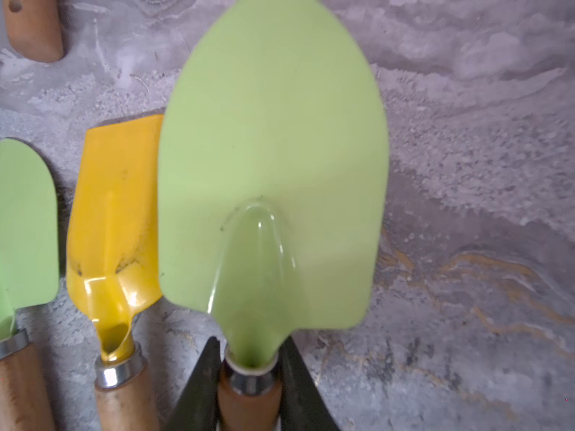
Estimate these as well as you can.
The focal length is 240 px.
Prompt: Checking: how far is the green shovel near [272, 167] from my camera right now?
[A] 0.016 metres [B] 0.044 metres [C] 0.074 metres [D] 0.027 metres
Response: C

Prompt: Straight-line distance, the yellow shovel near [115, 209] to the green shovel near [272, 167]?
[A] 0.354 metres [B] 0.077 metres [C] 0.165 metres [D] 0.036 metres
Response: B

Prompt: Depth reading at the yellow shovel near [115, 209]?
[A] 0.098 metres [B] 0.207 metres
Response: A

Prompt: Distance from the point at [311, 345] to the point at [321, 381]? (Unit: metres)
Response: 0.016 metres

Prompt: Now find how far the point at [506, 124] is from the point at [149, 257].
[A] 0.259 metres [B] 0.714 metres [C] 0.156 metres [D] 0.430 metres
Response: C

